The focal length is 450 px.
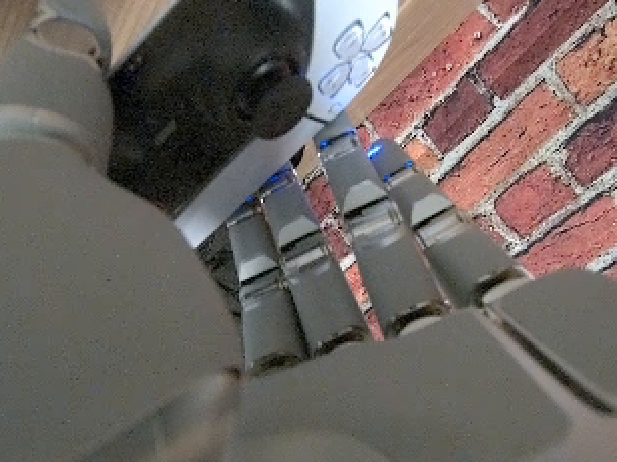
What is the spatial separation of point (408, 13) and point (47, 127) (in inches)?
18.18

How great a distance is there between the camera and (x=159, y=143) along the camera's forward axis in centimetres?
11.1

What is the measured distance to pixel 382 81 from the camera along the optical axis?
0.579 metres

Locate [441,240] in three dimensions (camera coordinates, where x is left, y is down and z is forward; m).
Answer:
(-0.029, 0.002, 0.102)

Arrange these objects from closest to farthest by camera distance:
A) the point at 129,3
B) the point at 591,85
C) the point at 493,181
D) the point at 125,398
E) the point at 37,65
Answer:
the point at 125,398 < the point at 37,65 < the point at 129,3 < the point at 591,85 < the point at 493,181

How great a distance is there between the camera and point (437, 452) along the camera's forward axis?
5.8cm

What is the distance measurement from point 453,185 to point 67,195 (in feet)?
2.019

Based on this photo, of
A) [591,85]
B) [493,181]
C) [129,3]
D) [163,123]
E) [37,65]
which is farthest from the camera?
[493,181]

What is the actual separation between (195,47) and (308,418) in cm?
7.8

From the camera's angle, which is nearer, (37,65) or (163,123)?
(37,65)

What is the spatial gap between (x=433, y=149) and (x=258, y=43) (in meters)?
0.567

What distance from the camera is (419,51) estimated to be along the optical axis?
22.61 inches

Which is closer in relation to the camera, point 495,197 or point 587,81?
point 587,81

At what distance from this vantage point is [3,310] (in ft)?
0.159

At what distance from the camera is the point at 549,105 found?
1.843 ft

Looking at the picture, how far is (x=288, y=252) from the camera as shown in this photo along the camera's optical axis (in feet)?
0.387

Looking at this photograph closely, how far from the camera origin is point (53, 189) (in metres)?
0.060

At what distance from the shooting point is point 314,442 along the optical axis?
58 mm

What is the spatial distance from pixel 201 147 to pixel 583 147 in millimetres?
566

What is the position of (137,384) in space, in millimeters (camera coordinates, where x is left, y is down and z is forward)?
(19, 16, 49)

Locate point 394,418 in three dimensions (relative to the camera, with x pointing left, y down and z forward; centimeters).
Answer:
(-1.2, 2.3, 6.1)

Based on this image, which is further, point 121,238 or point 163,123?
point 163,123

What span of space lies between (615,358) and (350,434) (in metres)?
0.037
